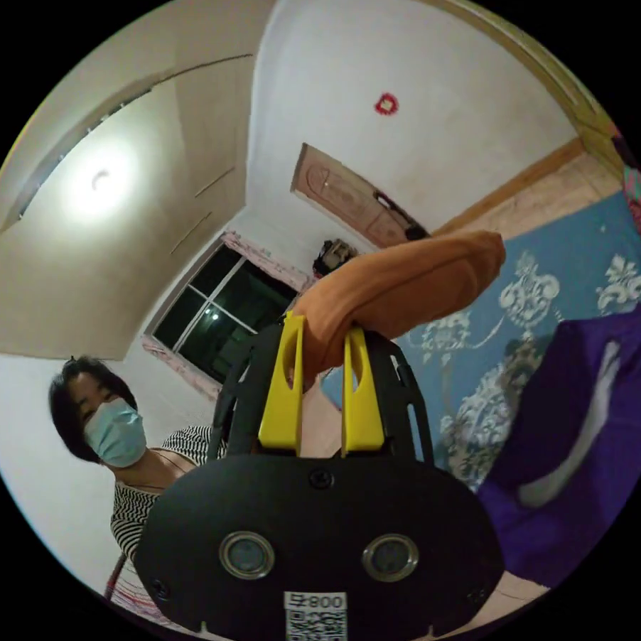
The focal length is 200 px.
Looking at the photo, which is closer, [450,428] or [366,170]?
[450,428]

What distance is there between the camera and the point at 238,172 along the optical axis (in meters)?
2.907

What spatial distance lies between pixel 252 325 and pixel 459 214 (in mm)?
4125

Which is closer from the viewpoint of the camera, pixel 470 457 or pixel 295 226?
pixel 470 457

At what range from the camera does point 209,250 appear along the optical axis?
12.622 ft

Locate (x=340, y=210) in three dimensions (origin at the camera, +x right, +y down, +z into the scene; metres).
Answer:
(0.337, -1.830, 3.028)

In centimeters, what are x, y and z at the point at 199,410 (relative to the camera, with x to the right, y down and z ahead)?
(-235.3, 172.4, 319.1)

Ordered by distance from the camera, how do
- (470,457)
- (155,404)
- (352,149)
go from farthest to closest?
1. (155,404)
2. (352,149)
3. (470,457)

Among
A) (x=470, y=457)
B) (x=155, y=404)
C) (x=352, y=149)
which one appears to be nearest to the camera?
(x=470, y=457)

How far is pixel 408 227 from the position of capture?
8.385ft

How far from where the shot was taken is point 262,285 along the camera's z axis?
4298mm

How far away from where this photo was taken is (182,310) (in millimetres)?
3767

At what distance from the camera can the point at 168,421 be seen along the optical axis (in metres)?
2.897

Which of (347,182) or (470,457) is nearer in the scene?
(470,457)

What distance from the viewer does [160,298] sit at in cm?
342.6

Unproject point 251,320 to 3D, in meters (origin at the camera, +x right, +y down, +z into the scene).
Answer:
(-1.490, -0.014, 4.164)

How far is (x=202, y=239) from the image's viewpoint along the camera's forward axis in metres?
3.584

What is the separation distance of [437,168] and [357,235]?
6.354ft

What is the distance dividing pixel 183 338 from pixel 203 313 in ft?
2.358

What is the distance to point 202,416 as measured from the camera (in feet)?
10.428

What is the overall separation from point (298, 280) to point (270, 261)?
726 millimetres

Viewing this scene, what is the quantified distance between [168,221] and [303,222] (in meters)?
2.488

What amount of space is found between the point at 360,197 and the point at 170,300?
419.2 centimetres
